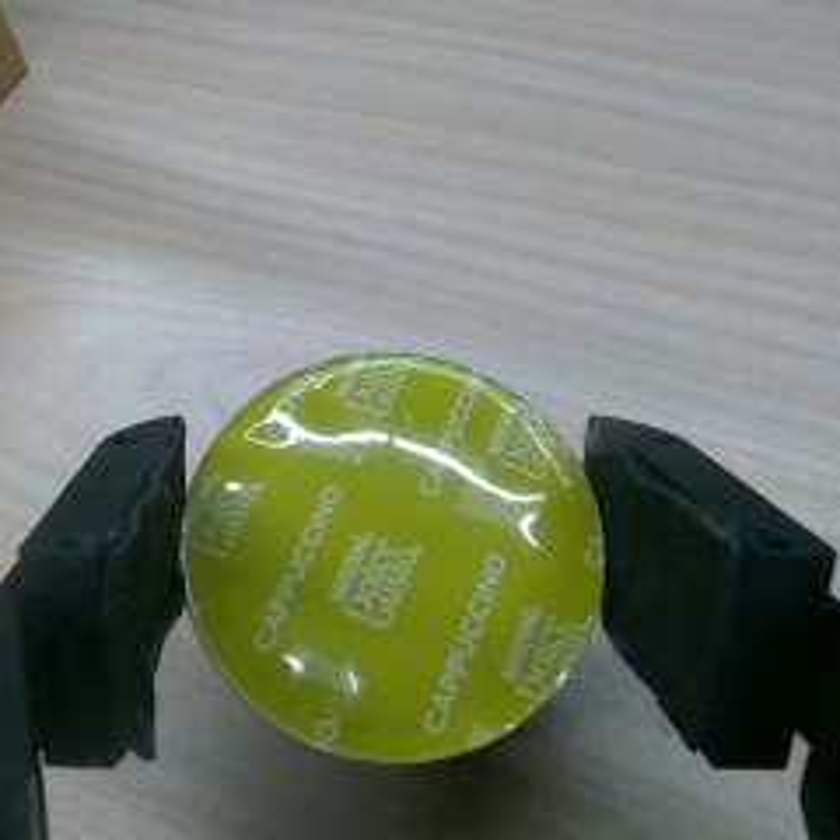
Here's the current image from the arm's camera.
The yellow-green lid is roughly 4.4 cm across.
